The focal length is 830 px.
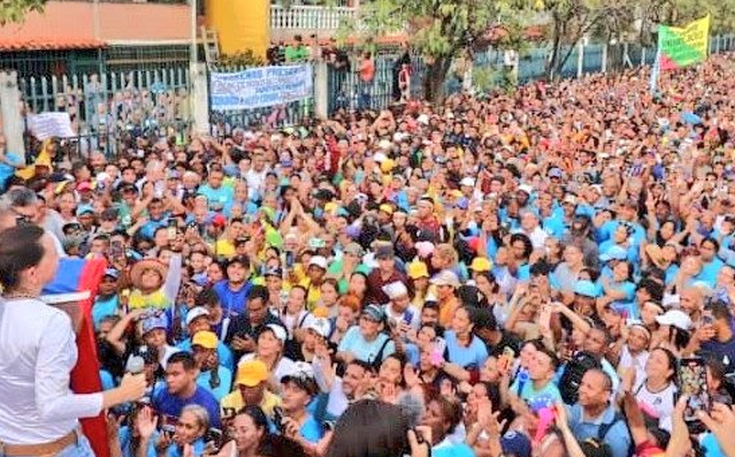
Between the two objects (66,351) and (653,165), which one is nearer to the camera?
(66,351)

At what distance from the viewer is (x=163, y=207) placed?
8.65 metres

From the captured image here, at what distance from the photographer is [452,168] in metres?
11.0

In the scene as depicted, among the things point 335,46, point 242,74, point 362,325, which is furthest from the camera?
point 335,46

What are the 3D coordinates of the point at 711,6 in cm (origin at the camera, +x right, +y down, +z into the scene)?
(1507, -975, 3552)

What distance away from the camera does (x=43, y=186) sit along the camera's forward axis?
28.9ft

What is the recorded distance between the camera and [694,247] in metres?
7.27

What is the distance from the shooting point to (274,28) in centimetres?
2363

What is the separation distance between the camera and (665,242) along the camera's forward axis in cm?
804

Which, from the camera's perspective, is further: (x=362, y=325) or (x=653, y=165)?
(x=653, y=165)

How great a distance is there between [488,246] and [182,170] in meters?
4.23

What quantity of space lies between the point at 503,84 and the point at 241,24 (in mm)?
7661

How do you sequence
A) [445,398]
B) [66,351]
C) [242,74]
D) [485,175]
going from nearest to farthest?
[66,351], [445,398], [485,175], [242,74]

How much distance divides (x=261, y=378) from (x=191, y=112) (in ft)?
30.1

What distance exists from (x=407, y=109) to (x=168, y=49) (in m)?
8.22

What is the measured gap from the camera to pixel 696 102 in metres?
18.9

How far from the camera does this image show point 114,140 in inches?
476

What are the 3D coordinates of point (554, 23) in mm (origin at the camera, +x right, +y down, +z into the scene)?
(5877, -6450, 25802)

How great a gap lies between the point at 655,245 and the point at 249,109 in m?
8.22

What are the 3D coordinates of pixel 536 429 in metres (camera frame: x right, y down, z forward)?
(0.88, 1.05, 4.30)

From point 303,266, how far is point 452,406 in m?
2.92

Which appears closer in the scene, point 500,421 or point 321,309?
point 500,421

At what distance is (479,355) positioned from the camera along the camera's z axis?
5461 mm
